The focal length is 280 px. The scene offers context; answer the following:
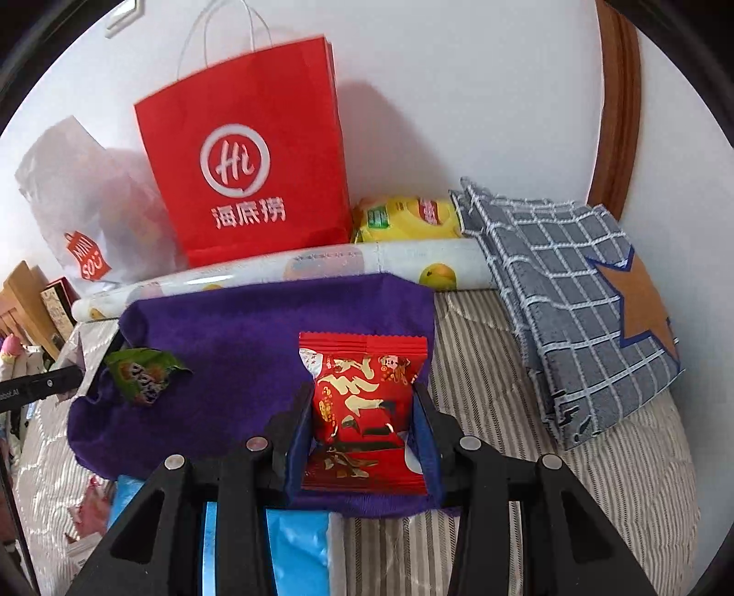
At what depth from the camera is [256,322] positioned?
0.933 ft

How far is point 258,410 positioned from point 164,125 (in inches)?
12.48

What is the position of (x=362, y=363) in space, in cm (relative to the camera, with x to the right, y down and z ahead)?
(0.0, 1.8, 11.1)

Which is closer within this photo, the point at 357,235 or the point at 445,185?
the point at 357,235

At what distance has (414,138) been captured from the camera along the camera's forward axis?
34.0 centimetres

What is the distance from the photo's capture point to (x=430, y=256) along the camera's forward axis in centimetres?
28.5

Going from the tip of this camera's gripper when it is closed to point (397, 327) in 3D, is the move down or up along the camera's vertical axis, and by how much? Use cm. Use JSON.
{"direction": "up", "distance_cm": 2.9}

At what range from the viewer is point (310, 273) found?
281mm

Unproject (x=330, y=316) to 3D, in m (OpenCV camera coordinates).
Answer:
(-0.031, -0.002, 0.280)

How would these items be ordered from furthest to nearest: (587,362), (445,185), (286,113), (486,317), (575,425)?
(445,185), (486,317), (286,113), (587,362), (575,425)

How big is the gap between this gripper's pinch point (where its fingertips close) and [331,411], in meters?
0.03

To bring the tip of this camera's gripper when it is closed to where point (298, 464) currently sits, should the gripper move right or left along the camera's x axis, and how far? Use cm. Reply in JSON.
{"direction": "left", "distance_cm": 2.0}

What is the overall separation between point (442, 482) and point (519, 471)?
0.081ft

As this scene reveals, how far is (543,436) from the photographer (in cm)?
18.2

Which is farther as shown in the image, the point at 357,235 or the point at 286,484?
the point at 357,235

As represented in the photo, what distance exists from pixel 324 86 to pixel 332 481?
0.29m

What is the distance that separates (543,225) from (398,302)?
0.23 m

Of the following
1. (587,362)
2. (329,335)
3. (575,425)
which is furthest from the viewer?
(587,362)

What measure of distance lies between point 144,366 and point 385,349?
22.5 cm

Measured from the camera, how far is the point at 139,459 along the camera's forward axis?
6.79 inches

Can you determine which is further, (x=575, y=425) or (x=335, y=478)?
(x=575, y=425)

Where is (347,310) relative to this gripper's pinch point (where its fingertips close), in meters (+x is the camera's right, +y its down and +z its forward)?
(-0.014, -0.045, 0.150)

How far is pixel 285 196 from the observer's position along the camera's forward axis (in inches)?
10.88

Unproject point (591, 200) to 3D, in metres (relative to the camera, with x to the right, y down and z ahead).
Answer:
(0.435, -0.224, 0.366)

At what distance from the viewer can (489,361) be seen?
24.1cm

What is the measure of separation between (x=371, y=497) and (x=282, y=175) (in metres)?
0.29

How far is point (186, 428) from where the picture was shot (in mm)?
202
